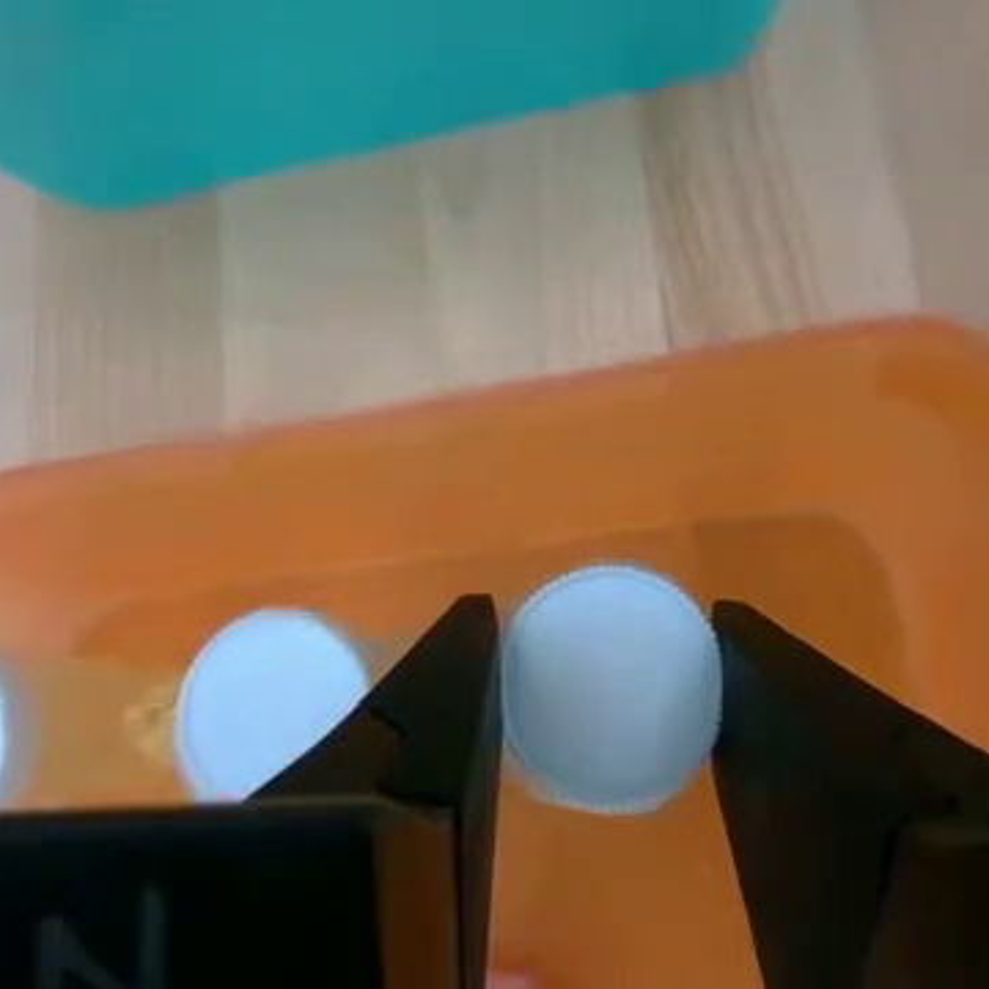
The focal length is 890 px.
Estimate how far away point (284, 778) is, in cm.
6.6
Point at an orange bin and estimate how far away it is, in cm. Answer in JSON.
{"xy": [839, 471], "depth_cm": 16.4}
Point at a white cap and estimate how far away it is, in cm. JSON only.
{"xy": [614, 646], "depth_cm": 9.6}
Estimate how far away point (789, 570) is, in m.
0.163
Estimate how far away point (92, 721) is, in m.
0.139
